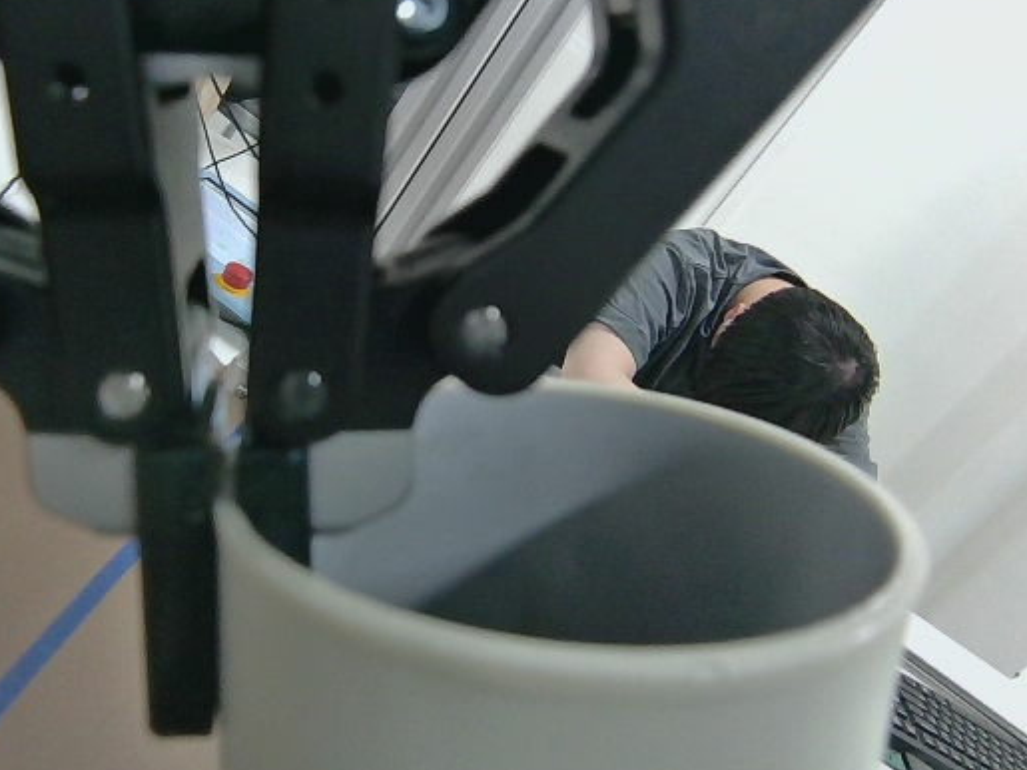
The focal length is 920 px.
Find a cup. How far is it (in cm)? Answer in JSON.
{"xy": [613, 585], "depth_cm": 15.5}
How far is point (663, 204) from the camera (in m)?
0.093
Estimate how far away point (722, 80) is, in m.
0.090
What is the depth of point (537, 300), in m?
0.096
